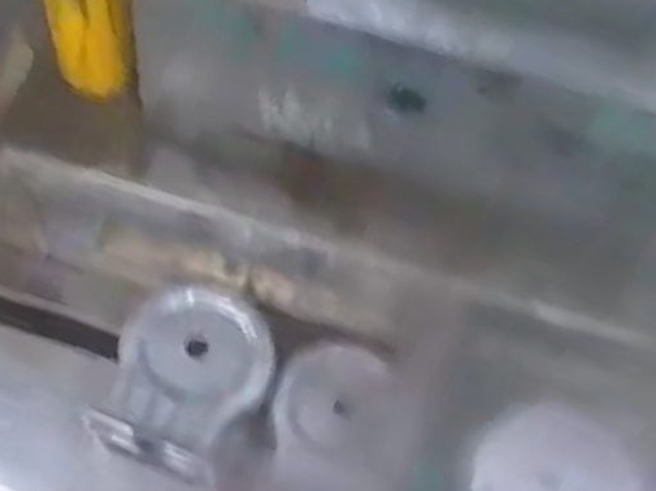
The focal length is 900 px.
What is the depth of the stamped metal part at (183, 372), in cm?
58.6
